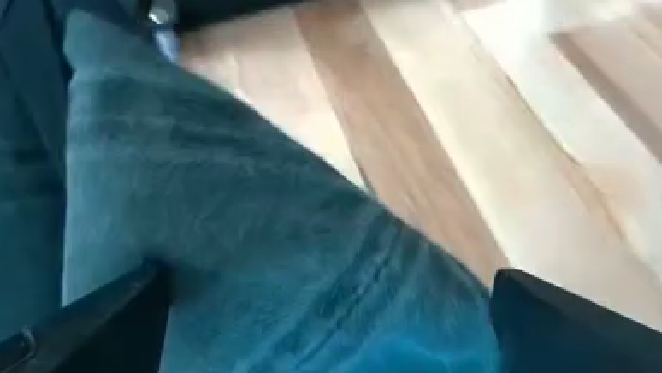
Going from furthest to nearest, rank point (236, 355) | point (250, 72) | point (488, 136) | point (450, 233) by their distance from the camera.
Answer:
point (250, 72)
point (488, 136)
point (450, 233)
point (236, 355)

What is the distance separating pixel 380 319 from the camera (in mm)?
117

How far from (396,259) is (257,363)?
1.45 inches

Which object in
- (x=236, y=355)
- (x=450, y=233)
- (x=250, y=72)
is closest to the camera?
(x=236, y=355)

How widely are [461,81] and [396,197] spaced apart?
0.292 feet

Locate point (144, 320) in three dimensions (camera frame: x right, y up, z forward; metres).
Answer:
(-0.031, -0.022, 0.088)

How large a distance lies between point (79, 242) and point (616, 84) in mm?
288

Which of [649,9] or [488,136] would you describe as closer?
[488,136]

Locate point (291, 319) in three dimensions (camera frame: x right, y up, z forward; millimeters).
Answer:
(-8, -28, 115)

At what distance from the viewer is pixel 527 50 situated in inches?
12.81

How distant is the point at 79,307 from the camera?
7.9 centimetres

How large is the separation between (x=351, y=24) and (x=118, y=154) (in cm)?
27.0

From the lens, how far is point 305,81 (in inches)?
12.65

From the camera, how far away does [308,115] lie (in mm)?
304

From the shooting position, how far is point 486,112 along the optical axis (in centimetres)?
29.6

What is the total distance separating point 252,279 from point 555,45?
27.7 centimetres

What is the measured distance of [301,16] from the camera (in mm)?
362

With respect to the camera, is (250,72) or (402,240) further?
(250,72)

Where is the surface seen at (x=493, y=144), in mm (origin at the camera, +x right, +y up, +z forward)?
(80, 21, 282)

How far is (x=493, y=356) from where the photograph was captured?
0.422 ft

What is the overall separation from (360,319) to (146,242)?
0.047m

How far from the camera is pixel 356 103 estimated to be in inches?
12.08

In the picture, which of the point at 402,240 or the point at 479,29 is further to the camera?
the point at 479,29
